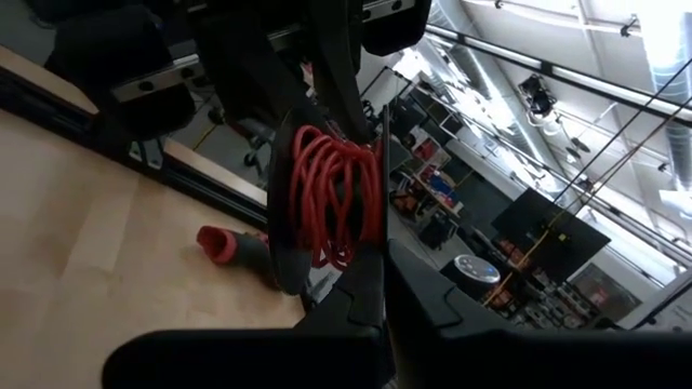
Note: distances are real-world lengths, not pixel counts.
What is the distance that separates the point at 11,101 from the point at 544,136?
5344 mm

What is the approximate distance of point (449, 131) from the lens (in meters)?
5.166

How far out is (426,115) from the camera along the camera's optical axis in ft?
16.886

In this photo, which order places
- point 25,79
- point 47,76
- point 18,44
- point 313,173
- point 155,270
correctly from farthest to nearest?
point 18,44, point 47,76, point 25,79, point 155,270, point 313,173

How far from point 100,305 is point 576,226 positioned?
8.272 feet

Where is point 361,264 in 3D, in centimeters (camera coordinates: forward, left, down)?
(8.4, -0.3, 1.6)

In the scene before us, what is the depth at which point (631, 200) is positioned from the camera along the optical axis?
13.857ft

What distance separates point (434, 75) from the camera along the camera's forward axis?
204.25 inches

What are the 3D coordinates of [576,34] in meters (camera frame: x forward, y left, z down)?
(3.421, -2.246, -1.600)

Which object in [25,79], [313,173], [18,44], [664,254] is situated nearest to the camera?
[313,173]

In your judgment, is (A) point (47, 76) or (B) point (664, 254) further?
(B) point (664, 254)

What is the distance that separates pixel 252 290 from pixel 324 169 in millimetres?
469

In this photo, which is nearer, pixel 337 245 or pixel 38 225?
pixel 337 245

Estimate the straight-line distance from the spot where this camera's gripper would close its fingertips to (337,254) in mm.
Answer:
20

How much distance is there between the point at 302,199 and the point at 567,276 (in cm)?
259.6

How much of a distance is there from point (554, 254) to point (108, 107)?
2591mm

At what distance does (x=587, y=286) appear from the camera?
3854 millimetres

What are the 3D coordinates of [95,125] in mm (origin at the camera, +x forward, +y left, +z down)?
(519, 379, -105)

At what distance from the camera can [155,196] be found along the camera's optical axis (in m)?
0.541

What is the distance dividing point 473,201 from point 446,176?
522 millimetres

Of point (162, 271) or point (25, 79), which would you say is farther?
point (25, 79)

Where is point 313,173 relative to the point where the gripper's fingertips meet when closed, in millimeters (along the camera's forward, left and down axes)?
(9, 23, -26)

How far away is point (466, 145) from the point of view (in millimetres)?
5110

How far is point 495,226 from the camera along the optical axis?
2.792 metres

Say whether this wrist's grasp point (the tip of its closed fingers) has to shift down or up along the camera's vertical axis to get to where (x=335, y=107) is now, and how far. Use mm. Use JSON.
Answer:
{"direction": "up", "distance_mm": 60}

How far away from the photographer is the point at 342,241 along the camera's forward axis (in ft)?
0.391

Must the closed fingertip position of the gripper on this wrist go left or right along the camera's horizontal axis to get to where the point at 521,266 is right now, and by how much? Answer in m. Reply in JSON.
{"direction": "right", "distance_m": 1.152}
